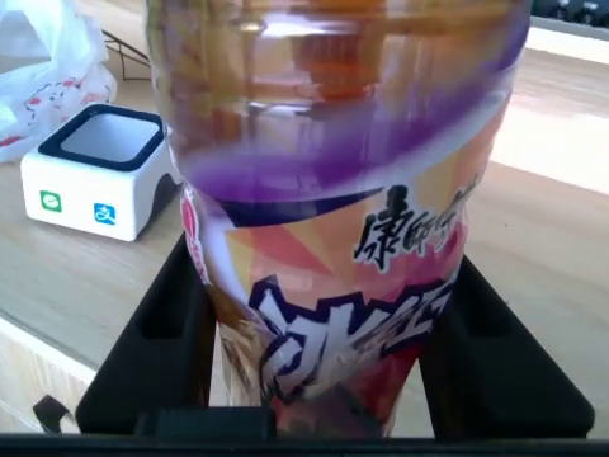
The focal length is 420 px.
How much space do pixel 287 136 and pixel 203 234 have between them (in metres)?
0.028

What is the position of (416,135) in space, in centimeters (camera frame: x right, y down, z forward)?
(1.8, -1.5, 6.8)

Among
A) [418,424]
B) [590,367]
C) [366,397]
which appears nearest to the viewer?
[366,397]

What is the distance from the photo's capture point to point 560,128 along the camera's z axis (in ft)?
1.762

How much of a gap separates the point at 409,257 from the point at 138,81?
691mm

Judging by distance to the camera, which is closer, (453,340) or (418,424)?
(453,340)

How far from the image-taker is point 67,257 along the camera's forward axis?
0.316 m

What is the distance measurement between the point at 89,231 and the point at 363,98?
33.2 centimetres

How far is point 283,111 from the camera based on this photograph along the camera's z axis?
0.065 m

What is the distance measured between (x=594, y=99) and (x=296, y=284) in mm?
574

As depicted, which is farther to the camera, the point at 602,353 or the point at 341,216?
the point at 602,353

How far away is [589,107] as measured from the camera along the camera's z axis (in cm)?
51.4

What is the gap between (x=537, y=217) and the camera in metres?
0.499

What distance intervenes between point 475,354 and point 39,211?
14.18 inches

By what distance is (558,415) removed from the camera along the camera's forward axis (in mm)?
70

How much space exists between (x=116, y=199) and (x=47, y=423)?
0.170 metres

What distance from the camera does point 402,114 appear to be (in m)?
0.066

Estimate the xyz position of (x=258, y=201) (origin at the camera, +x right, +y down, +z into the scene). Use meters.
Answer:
(-0.008, -0.005, 0.073)

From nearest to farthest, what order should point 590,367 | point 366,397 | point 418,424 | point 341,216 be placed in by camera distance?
point 341,216
point 366,397
point 418,424
point 590,367

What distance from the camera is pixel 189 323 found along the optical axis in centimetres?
8.6

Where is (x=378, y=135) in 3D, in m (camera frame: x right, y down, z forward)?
(0.012, -0.015, 0.067)

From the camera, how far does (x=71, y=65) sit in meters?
0.475
